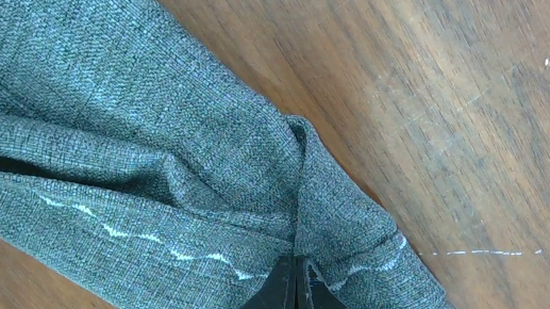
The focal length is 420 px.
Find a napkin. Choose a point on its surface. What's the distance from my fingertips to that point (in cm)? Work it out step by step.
Where the fingertips would meet: pixel (297, 266), depth: about 14.9 cm
Napkin: pixel (112, 166), depth: about 12.8 cm
Forward = object depth - fingertip depth = 12.8 - 14.9 = -2.1 cm
Right of the fingertips: about -5.7 cm
Down from the fingertips: about -3.3 cm
Straight-line distance = sqrt(forward^2 + right^2 + down^2) = sqrt((-2.1)^2 + (-5.7)^2 + (-3.3)^2) = 6.9 cm
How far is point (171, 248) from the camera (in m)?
0.139
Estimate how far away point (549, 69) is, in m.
0.128
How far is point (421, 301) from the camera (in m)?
0.143
